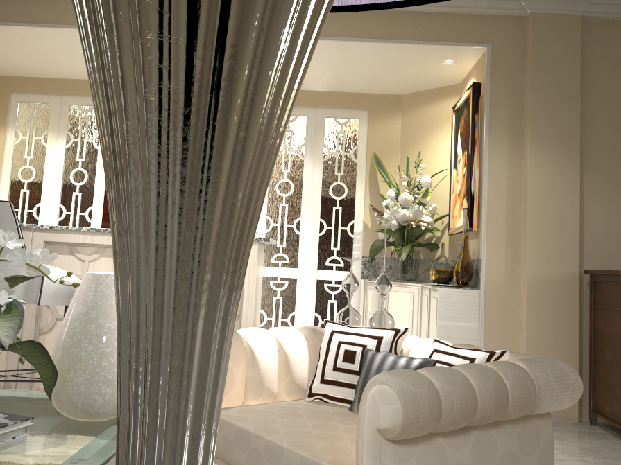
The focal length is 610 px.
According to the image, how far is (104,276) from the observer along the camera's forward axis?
165cm

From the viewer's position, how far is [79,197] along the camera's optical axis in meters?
4.62

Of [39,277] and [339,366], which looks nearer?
[339,366]

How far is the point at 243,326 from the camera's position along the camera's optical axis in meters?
3.01

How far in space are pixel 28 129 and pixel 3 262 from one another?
101 inches

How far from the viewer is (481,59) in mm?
3650

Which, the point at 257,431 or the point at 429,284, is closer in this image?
the point at 257,431

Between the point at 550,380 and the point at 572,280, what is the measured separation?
2.07 m

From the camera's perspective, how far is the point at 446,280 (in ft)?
11.7

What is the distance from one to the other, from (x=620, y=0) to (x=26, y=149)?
419 centimetres

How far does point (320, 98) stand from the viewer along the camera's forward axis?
4.61 meters

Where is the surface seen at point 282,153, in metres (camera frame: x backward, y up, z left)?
(-4.61, 0.60, 0.21)

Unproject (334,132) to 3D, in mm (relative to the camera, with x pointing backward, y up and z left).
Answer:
(-4610, 761, -179)

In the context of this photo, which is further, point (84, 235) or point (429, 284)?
point (429, 284)

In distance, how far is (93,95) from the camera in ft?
0.62

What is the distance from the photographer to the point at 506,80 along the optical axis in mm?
3498

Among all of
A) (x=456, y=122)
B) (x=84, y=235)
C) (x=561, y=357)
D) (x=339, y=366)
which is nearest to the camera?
(x=339, y=366)

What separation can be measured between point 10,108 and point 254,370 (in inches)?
151

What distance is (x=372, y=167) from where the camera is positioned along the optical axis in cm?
458

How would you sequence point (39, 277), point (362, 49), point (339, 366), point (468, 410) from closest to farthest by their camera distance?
point (468, 410) < point (339, 366) < point (39, 277) < point (362, 49)

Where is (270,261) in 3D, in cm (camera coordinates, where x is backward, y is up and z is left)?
(-457, -21, 29)

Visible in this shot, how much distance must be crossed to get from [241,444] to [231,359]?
0.26 metres

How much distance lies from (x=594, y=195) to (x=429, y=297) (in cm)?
110
